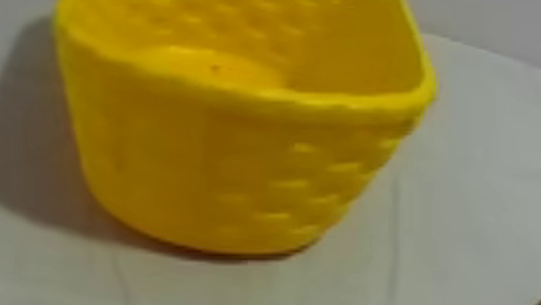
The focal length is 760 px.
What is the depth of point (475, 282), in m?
0.45
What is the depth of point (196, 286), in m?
0.40
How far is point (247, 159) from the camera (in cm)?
35.3
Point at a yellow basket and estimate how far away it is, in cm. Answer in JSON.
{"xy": [243, 61], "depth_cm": 54.0}
